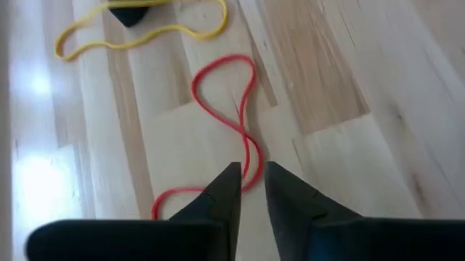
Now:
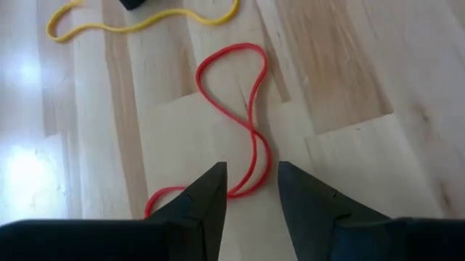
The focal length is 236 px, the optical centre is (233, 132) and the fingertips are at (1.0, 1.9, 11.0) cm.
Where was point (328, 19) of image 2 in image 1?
[310, 28]
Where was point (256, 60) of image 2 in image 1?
[245, 69]
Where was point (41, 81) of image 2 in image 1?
[52, 96]
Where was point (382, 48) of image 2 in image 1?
[359, 54]
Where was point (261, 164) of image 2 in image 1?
[254, 164]
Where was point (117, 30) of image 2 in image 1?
[117, 47]
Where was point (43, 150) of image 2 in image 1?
[58, 160]
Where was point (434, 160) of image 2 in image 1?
[408, 154]
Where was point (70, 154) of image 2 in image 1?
[82, 162]
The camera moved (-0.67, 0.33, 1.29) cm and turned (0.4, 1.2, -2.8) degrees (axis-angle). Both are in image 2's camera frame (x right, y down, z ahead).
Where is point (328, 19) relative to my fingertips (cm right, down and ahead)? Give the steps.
Match in image 1: (310, 28)
Lens distortion: small
Without the rotation = (310, 28) rotated by (-0.4, -1.2, 2.8) degrees = (309, 34)
Parallax in x = 309 - 328 = -19 px
Pixels from centre = 309 - 233 = 76 px
Depth = (focal length * move right - pixels from centre * move ahead) / parallax = (236 * (-0.67) - 76 * 1.29) / (-19) = (-158.12 - 98.04) / (-19) = -256.16 / (-19) = 13.5 cm
Right of the camera = (x - centre x) * depth / focal length = (328 - 233) * 13.5 / 236 = 5.4 cm
Down from the camera = (y - centre y) * depth / focal length = (19 - 132) * 13.5 / 236 = -6.5 cm
Offset = (right, down, depth) - fingertips = (5.4, -6.5, 13.5) - (1.0, 1.9, 11.0) = (4.4, -8.4, 2.5) cm
If I closed now, would that point be between the fingertips? no
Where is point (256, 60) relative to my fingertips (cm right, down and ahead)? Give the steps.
Match in image 1: (245, 69)
Lens distortion: small
Without the rotation = (245, 69) rotated by (-0.4, -1.2, 2.8) degrees = (243, 71)
Parallax in x = 243 - 256 = -13 px
Pixels from centre = 243 - 233 = 10 px
Depth = (focal length * move right - pixels from centre * move ahead) / parallax = (236 * (-0.67) - 10 * 1.29) / (-13) = (-158.12 - 12.9) / (-13) = -171.02 / (-13) = 13.2 cm
Right of the camera = (x - centre x) * depth / focal length = (256 - 233) * 13.2 / 236 = 1.3 cm
Down from the camera = (y - centre y) * depth / focal length = (60 - 132) * 13.2 / 236 = -4.0 cm
Offset = (right, down, depth) - fingertips = (1.3, -4.0, 13.2) - (1.0, 1.9, 11.0) = (0.3, -5.9, 2.2) cm
If I closed now, would that point be between the fingertips? no
